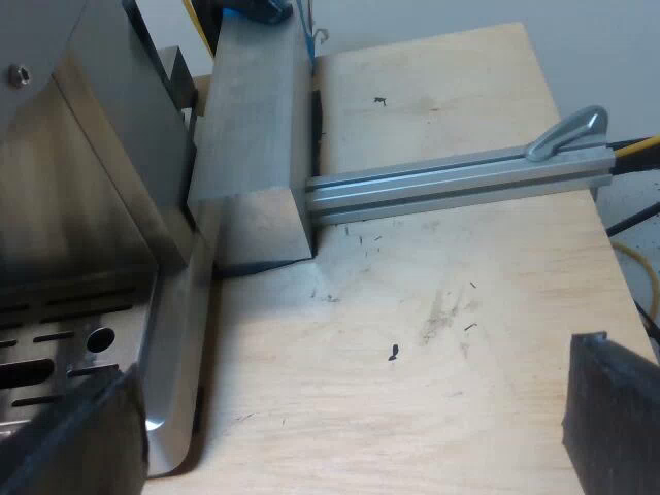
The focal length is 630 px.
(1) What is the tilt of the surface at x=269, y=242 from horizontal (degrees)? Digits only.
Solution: 90
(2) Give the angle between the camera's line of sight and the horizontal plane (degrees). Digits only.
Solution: 46
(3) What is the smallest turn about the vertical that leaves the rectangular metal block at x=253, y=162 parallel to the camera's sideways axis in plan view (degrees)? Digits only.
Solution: 89
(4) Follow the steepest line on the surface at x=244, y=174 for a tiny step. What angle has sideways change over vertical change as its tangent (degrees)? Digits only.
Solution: 90
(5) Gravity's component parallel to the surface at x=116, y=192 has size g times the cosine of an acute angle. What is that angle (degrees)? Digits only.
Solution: 2
